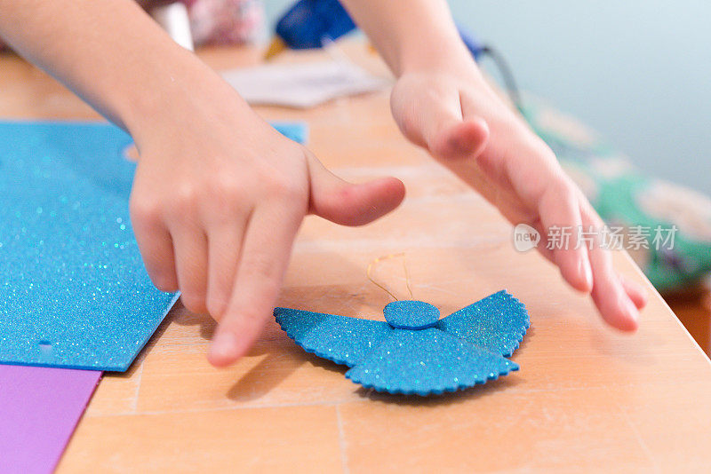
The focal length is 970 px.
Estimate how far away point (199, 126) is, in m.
0.425
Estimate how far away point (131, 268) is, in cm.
49.2
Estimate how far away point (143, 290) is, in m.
0.472
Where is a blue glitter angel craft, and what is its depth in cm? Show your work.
Pixel: (416, 343)
Endpoints: (297, 343), (523, 338)
Span in pixels = √((523 − 297)² + (343 − 338)²) = 226 px
True span ≈ 9.8 cm
Distance = focal length × true span ÷ span in pixels = 970 × 9.8 ÷ 226 = 42.1 cm
